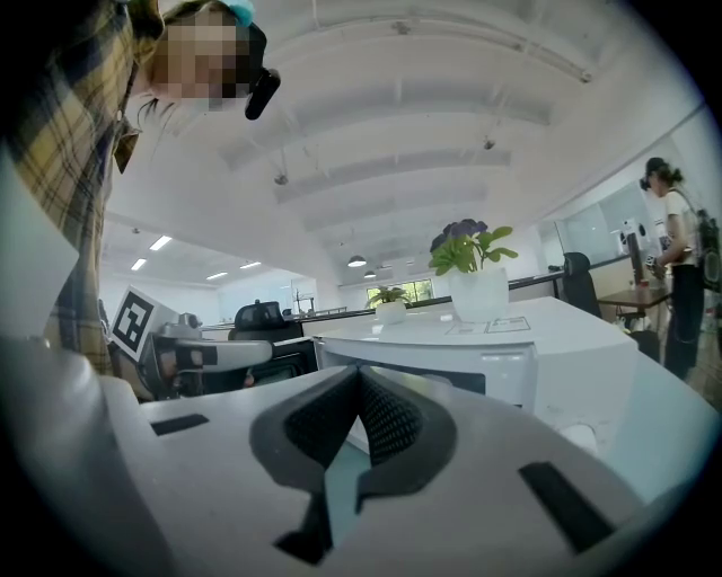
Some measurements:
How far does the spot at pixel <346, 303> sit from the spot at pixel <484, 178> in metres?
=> About 5.45 m.
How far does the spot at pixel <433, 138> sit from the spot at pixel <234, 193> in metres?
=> About 3.66 m.
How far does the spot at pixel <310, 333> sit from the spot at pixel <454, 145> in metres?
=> About 3.84 m.
